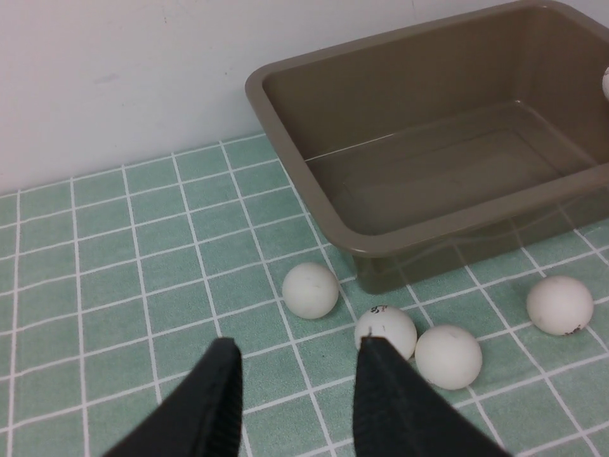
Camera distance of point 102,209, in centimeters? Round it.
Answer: From the lens, point 102,209 is about 50 cm away.
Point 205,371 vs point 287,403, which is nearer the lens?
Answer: Of point 205,371 and point 287,403, the lower depth value goes to point 205,371.
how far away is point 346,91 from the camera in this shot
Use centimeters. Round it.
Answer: Point 346,91 appears at a camera distance of 51 cm.
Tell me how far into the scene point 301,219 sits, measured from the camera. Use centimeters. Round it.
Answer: Measured from the camera, point 301,219 is 48 cm away.
